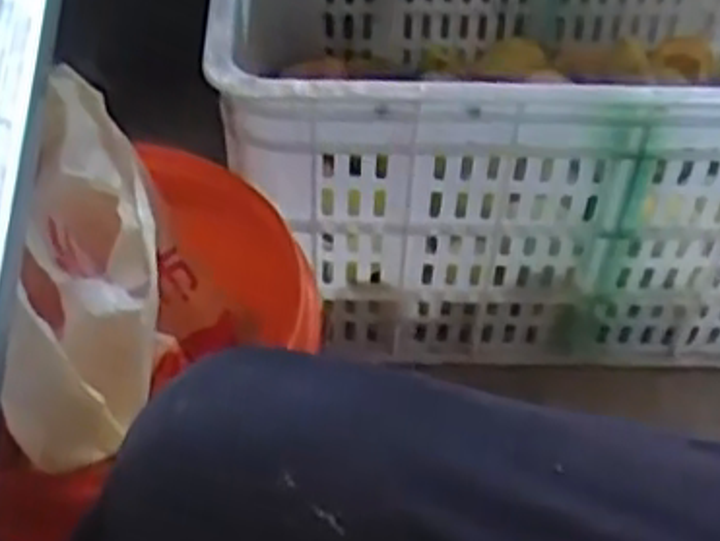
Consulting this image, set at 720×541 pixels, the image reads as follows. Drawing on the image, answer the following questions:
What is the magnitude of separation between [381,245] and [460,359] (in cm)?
14.5

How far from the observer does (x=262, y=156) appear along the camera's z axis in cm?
69.5

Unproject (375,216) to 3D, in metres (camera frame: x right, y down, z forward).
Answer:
(0.010, -0.035, 0.738)

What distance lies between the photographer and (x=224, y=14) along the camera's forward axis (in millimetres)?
665

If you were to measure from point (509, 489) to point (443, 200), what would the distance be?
0.451 m

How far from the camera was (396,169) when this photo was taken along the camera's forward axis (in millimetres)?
704

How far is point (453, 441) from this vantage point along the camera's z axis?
11.76 inches

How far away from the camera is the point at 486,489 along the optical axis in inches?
11.31

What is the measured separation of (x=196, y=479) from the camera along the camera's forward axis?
0.285 m

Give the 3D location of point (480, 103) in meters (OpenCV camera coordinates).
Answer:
(0.070, -0.096, 0.657)

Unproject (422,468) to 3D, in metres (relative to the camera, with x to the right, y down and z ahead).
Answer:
(0.016, 0.051, 0.289)

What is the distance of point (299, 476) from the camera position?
0.288m

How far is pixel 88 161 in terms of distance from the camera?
1.952 ft

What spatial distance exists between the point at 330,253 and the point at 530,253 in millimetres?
135

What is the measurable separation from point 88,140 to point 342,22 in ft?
1.444

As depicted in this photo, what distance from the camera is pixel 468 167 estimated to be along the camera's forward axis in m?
0.705
